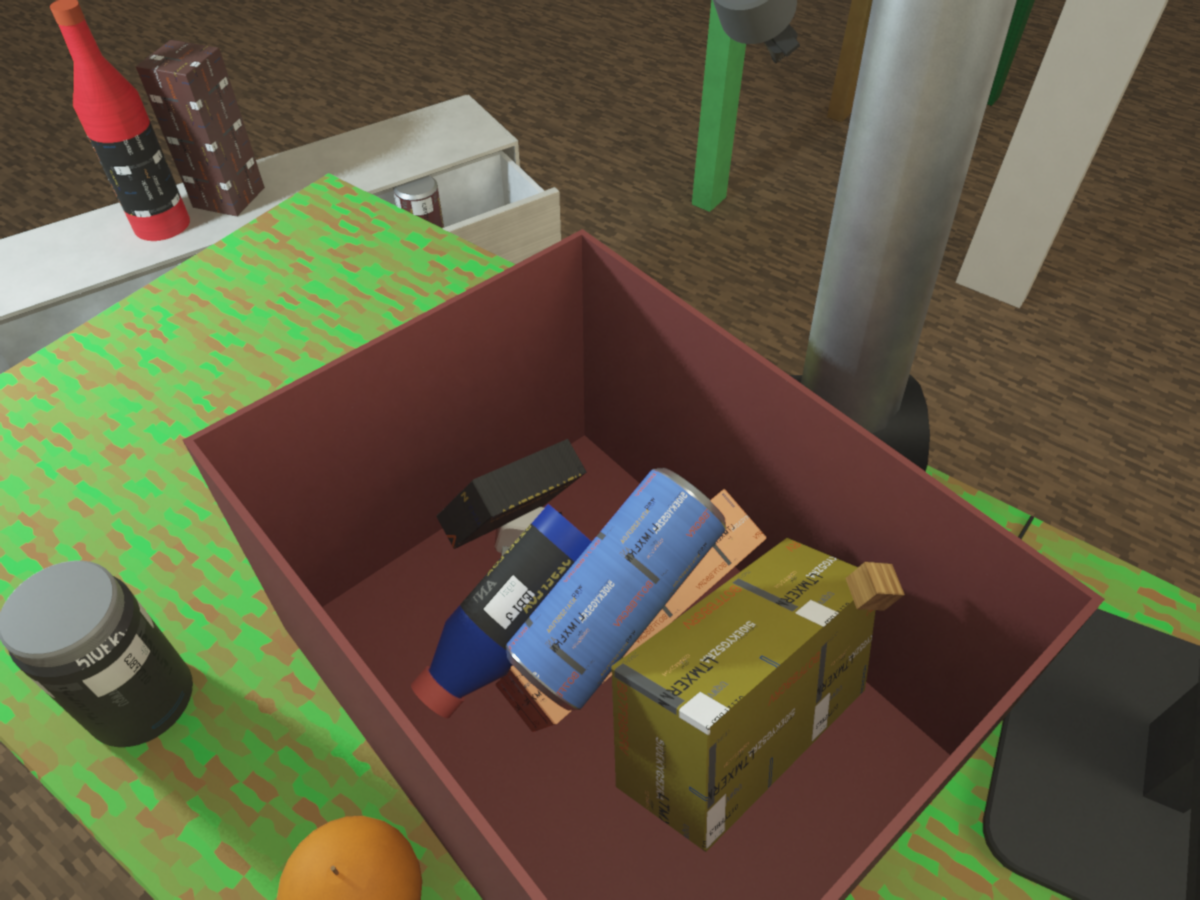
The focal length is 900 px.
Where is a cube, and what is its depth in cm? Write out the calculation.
Position in the image: (874, 586)
Opposite edges: (864, 562), (883, 609)
Size in pixels = √((883 - 864)² + (609 - 562)²) = 51 px
Actual size ≈ 3.0 cm
Depth = focal length × actual size / size in pixels = 900 × 3.0 / 51 = 52.9 cm
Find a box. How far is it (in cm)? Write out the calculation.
Position in the image: (510, 493)
Opposite edges: (441, 525), (578, 458)
Size in pixels = √((578 - 441)² + (525 - 458)²) = 153 px
Actual size ≈ 10.8 cm
Depth = focal length × actual size / size in pixels = 900 × 10.8 / 153 = 63.5 cm
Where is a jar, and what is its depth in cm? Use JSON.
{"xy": [96, 653], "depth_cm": 53.8}
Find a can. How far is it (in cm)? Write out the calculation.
Position in the image: (616, 589)
Opposite edges: (535, 686), (697, 490)
Size in pixels = √((697 - 535)² + (686 - 490)²) = 254 px
Actual size ≈ 13.2 cm
Depth = focal length × actual size / size in pixels = 900 × 13.2 / 254 = 46.8 cm
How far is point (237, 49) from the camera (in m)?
2.981
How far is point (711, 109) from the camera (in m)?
2.198
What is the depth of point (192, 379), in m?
0.847
